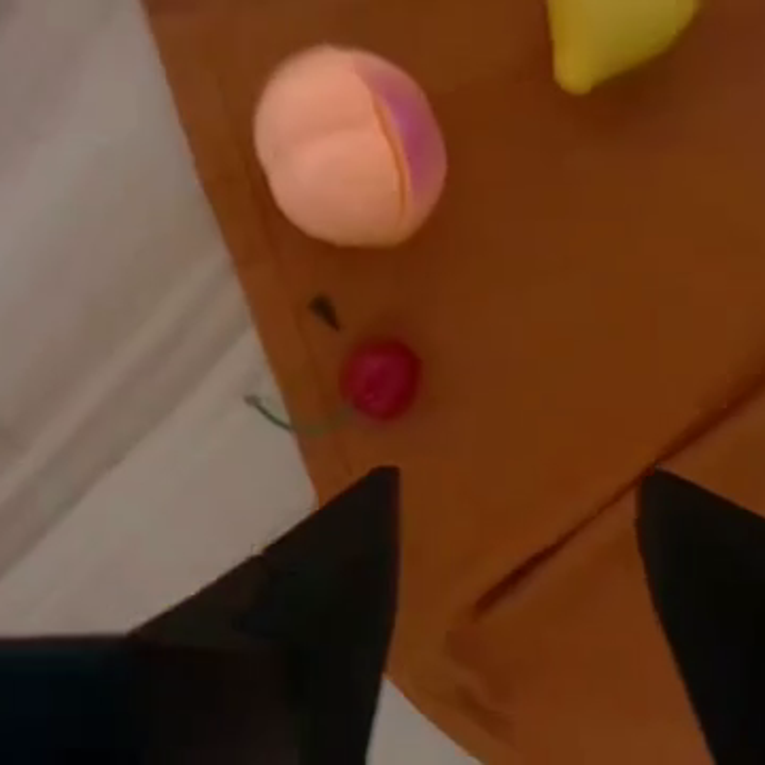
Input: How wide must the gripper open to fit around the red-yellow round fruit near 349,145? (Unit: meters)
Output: 0.048 m
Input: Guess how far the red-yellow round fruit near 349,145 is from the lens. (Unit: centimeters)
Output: 17.5 cm
